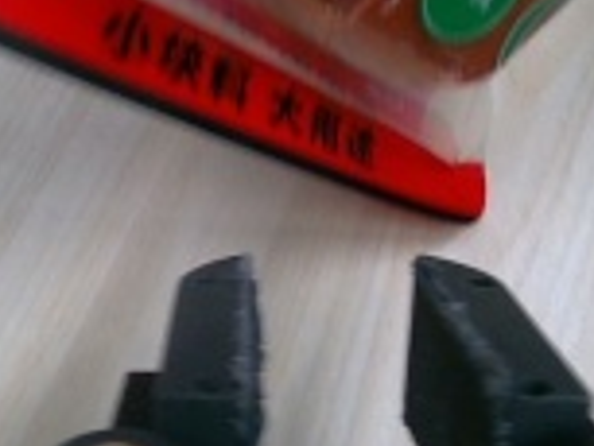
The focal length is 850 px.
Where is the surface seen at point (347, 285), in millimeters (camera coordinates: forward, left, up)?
(154, -9, -12)

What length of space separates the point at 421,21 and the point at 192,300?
0.180 ft

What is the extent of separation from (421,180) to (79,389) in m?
0.070

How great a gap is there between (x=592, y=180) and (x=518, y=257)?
26 mm

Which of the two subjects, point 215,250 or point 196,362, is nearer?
point 196,362

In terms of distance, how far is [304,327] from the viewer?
0.488 ft

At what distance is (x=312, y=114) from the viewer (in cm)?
13.3

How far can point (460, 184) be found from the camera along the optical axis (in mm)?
162

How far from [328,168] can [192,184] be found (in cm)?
2.8

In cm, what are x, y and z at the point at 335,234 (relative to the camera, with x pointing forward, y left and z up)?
(15.8, -0.7, -0.2)

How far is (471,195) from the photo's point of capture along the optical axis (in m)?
0.163

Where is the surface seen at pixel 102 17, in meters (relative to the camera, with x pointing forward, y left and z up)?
(0.104, 0.024, 0.025)

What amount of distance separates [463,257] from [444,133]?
25 mm

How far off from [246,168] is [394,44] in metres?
0.044

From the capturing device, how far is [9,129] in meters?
0.153

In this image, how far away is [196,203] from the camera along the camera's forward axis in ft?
0.506

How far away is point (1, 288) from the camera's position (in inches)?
5.50

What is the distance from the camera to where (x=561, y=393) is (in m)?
0.076

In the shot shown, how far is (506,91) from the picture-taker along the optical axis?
0.180 meters

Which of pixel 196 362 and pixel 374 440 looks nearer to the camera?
pixel 196 362
